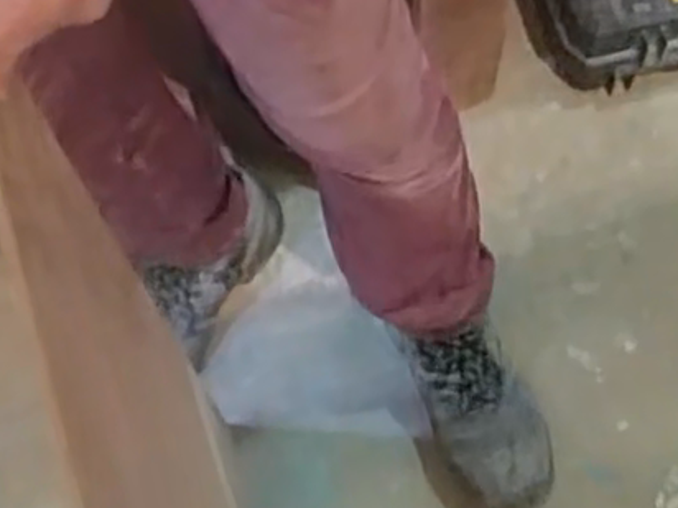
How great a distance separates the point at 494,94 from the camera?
123.2 cm

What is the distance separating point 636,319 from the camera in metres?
1.131

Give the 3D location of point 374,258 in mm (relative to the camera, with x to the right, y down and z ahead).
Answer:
(31, 5, 910)

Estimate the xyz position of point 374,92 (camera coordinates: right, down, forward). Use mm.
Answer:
(22, -97, 665)

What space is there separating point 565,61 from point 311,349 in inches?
17.42

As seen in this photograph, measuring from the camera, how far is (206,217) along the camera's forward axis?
0.964 m

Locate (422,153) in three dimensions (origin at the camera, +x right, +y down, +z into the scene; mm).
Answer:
(60, -71, 777)

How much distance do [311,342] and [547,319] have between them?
254 millimetres

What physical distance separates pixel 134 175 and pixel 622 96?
60.9 centimetres

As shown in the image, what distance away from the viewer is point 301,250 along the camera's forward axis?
1.184 metres

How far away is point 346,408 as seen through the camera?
1107 mm

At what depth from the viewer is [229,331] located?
45.13 inches

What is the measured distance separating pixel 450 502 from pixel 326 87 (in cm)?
57.3

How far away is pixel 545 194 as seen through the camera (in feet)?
3.949

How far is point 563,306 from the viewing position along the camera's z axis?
3.754 feet

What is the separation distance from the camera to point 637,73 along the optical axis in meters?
1.202

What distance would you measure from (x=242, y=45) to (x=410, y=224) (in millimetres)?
250
